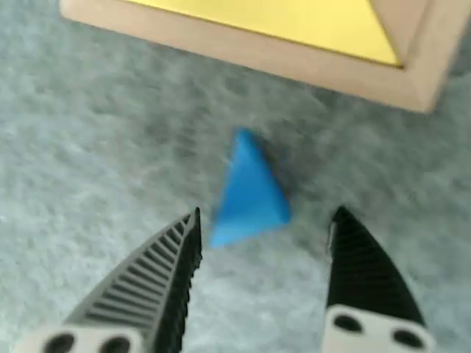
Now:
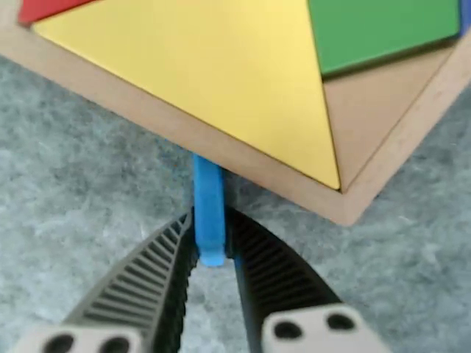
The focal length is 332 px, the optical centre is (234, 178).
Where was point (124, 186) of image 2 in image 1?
[200, 124]
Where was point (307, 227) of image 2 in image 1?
[404, 126]
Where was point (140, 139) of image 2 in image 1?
[205, 71]
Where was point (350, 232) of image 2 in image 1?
[466, 118]
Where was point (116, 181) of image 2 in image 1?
[193, 121]
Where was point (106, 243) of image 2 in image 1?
[196, 189]
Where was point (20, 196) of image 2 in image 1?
[122, 157]
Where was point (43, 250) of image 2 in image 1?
[147, 207]
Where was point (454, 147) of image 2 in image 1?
out of view
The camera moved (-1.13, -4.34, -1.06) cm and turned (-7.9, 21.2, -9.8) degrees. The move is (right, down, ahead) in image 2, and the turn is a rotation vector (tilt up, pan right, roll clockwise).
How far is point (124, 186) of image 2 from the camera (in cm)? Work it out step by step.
Same point in image 1: (200, 124)
Lens distortion: small
With the camera's turn undone = (200, 124) rotated by (7.9, -21.2, 9.8) degrees = (77, 49)
Parallax in y = 49 - 186 = -137 px
Pixels from centre = 49 - 178 = -129 px
Depth = (focal length * move down - pixels from centre * move ahead) / parallax = (332 * (-4.34) - (-129) * (-1.06)) / (-137) = (-1440.88 - 136.74) / (-137) = -1577.62 / (-137) = 11.5 cm
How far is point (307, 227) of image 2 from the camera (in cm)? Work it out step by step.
Same point in image 1: (404, 126)
Lens distortion: small
With the camera's turn undone = (404, 126) rotated by (7.9, -21.2, 9.8) degrees = (280, 104)
Parallax in y = 104 - 227 = -123 px
Pixels from centre = 104 - 178 = -74 px
Depth = (focal length * move down - pixels from centre * move ahead) / parallax = (332 * (-4.34) - (-74) * (-1.06)) / (-123) = (-1440.88 - 78.44) / (-123) = -1519.32 / (-123) = 12.4 cm
